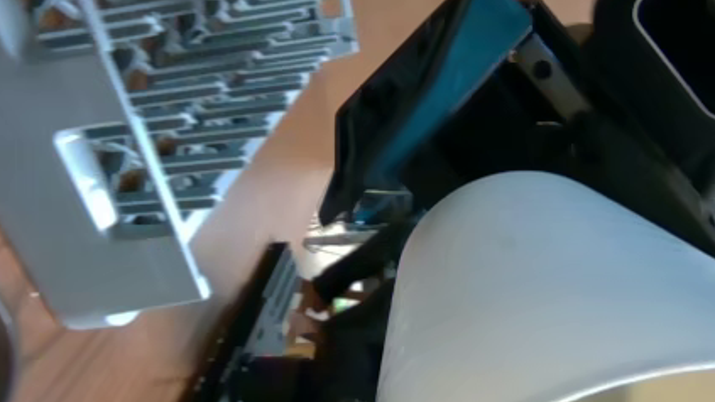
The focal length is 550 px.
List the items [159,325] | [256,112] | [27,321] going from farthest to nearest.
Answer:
1. [256,112]
2. [159,325]
3. [27,321]

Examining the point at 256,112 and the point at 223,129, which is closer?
the point at 223,129

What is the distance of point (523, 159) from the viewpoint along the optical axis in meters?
0.170

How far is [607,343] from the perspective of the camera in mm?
59

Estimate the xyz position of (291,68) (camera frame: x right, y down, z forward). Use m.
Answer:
(-0.066, -0.133, 0.564)

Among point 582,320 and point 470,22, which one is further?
point 470,22

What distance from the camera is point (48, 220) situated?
0.287m

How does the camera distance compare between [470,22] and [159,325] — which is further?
[159,325]

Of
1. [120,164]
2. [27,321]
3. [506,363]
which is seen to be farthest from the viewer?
[27,321]

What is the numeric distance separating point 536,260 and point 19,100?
0.255m

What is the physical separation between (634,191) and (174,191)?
0.980ft

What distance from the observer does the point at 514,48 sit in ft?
0.511

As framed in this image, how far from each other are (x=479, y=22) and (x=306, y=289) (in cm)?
57.6

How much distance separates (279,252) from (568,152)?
19.55 inches

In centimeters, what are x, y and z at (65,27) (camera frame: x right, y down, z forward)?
(-12.5, -7.4, 24.1)

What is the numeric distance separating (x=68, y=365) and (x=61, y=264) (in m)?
0.074

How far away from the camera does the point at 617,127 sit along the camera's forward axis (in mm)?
151

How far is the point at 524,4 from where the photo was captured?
0.155 m

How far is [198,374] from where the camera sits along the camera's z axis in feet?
1.554

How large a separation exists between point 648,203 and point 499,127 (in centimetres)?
4.8

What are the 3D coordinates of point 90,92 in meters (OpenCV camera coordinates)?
(-0.118, -0.048, 0.247)

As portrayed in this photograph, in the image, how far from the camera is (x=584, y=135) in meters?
0.156

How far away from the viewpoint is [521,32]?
0.494 ft
